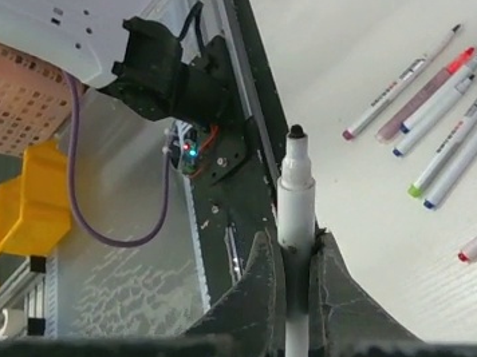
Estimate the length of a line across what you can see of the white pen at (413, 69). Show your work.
Real span ≈ 13.4 cm
Endpoints: (345, 138), (459, 25)
Apparent span = sqrt((459 - 345)^2 + (138 - 25)^2) = 161 px
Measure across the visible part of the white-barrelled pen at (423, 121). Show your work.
Real span ≈ 8.3 cm
Endpoints: (393, 153), (467, 76)
Apparent span = sqrt((467 - 393)^2 + (153 - 76)^2) = 107 px
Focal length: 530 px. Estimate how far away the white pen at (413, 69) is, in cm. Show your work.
Distance = focal length * real span / apparent span = 530 * 13.4 / 161 = 44.1 cm
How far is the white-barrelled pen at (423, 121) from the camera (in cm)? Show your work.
Distance = focal length * real span / apparent span = 530 * 8.3 / 107 = 41.1 cm
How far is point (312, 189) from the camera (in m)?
0.12
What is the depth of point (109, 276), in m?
0.71
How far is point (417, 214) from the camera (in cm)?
40.8
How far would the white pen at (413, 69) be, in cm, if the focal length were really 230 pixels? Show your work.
Distance = focal length * real span / apparent span = 230 * 13.4 / 161 = 19.1 cm
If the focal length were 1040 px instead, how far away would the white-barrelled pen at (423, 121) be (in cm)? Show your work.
Distance = focal length * real span / apparent span = 1040 * 8.3 / 107 = 80.7 cm
